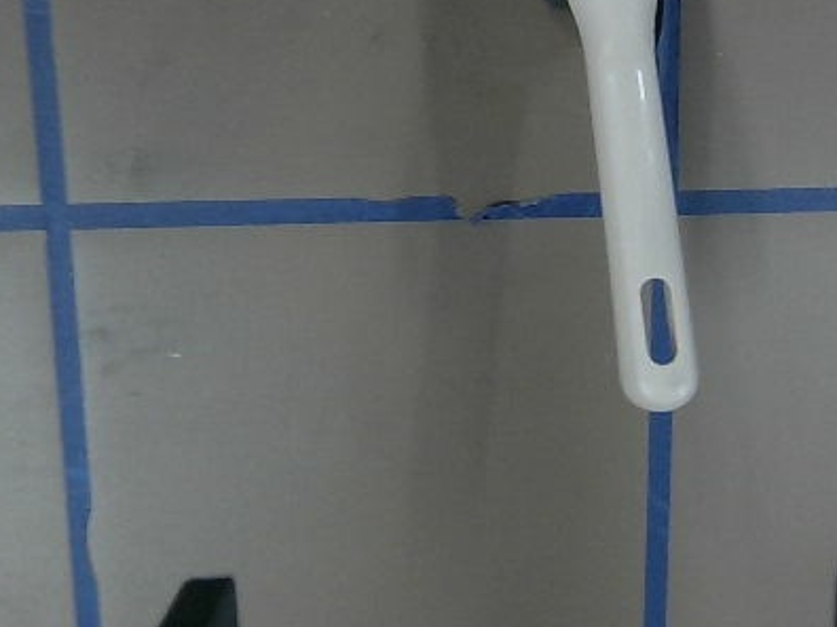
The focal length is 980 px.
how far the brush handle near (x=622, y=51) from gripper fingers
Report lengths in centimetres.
20.3
